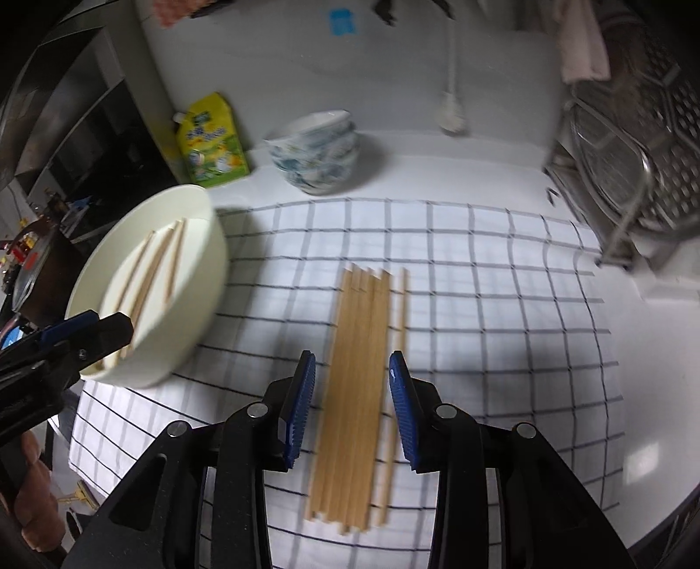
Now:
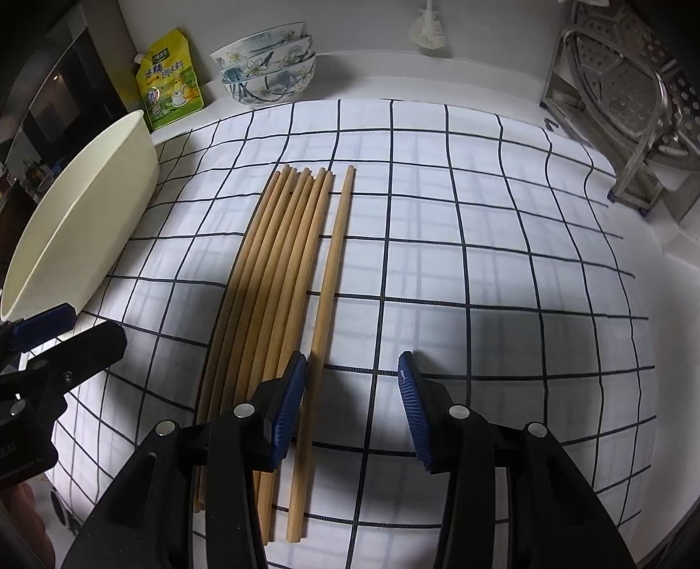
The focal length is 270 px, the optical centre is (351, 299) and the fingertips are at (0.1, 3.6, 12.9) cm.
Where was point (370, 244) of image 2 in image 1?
[423, 334]
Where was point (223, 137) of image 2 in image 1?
[285, 224]
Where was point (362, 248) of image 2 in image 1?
[418, 337]
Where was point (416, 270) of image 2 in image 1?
[453, 352]
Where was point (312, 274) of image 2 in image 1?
[386, 356]
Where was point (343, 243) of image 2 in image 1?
[405, 333]
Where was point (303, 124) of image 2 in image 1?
[358, 221]
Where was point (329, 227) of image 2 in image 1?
[394, 321]
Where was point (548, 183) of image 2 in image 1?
[546, 265]
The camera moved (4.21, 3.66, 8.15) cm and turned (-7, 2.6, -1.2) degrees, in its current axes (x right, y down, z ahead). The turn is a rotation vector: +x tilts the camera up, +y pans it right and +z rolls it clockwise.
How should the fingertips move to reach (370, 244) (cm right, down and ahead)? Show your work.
Same point in image 1: (423, 334)
Lens distortion: small
Corrected for the turn = (423, 334) rotated by (7, -2.6, 1.2) degrees = (409, 302)
Disparity in y = 302 - 244 = 58 px
Pixels from centre = 302 - 299 = 3 px
Depth = (focal length · move down - pixels from centre · move ahead) / disparity = (270 · 3.66 - 3 · 8.15) / 58 = (988.2 - 24.45) / 58 = 963.75 / 58 = 16.6 cm
Right of the camera = (x - centre x) · depth / focal length = (370 - 351) · 16.6 / 270 = 1.2 cm
Down from the camera = (y - centre y) · depth / focal length = (244 - 299) · 16.6 / 270 = -3.4 cm
Offset = (right, down, depth) - fingertips = (1.2, -3.4, 16.6) - (0.1, 3.6, 12.9) = (1.1, -7.0, 3.7) cm
Is that point where the fingertips would close? no
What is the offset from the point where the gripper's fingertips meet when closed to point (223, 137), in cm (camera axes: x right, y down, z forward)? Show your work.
Same point in image 1: (285, 224)
Lens distortion: too large to triangulate
Depth by eye ≈ 22.3 cm
Right of the camera ≈ -13.5 cm
Down from the camera ≈ -17.0 cm
Offset = (right, down, depth) - fingertips = (-13.5, -17.0, 22.3) - (0.1, 3.6, 12.9) = (-13.6, -20.6, 9.4) cm
Is that point where the fingertips would close? no
